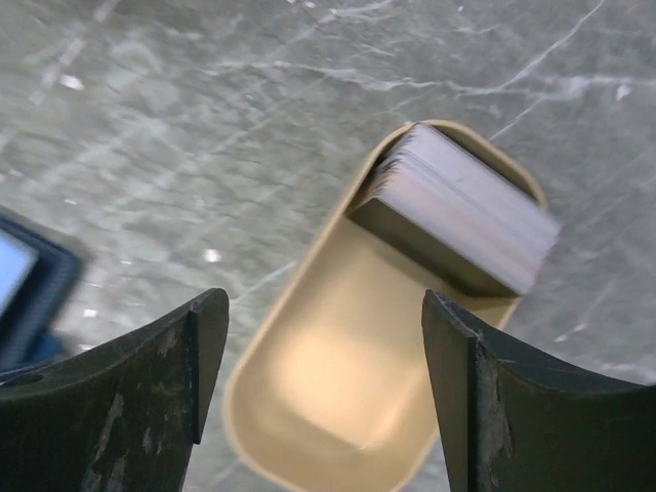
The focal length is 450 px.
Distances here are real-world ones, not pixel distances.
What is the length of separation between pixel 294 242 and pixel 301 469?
115 mm

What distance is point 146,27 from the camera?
23.1 centimetres

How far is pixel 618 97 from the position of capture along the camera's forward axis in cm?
26.9

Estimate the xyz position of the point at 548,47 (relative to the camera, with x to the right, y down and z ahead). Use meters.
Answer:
(0.133, -0.119, 0.261)

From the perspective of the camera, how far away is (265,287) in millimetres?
245

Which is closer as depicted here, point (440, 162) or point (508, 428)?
point (508, 428)

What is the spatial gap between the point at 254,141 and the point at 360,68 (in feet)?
0.24

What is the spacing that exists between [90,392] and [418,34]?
0.808ft

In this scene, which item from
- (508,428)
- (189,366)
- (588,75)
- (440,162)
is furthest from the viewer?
(588,75)

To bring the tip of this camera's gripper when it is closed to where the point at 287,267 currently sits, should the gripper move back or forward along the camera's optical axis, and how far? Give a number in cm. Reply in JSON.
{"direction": "forward", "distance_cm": 9.7}

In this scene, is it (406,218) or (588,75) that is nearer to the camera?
(406,218)

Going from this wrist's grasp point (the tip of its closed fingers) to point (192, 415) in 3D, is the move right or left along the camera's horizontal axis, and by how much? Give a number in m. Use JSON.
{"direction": "left", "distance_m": 0.034}

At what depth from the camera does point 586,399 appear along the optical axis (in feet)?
0.16

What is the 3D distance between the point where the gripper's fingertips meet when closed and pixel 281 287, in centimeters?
10.0

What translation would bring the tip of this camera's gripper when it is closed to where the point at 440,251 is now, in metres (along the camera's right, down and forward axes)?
(0.055, -0.015, 0.062)

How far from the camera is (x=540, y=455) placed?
0.06 m

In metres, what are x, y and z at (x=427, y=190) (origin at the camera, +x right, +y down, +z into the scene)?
(0.044, -0.024, 0.194)

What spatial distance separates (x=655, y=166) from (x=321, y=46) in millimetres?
222

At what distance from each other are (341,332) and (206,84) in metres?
0.15

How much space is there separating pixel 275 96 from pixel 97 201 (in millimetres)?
108

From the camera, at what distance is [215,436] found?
24.5 centimetres

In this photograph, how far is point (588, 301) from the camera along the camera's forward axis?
0.27 m

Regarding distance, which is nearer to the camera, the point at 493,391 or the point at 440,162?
the point at 493,391

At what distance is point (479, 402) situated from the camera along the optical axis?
8.8cm

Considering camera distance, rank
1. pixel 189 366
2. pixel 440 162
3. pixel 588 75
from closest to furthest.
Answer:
1. pixel 189 366
2. pixel 440 162
3. pixel 588 75

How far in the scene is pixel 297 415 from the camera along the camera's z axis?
0.822 ft

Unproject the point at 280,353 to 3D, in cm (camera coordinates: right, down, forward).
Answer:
(-2.6, 5.9, 24.8)
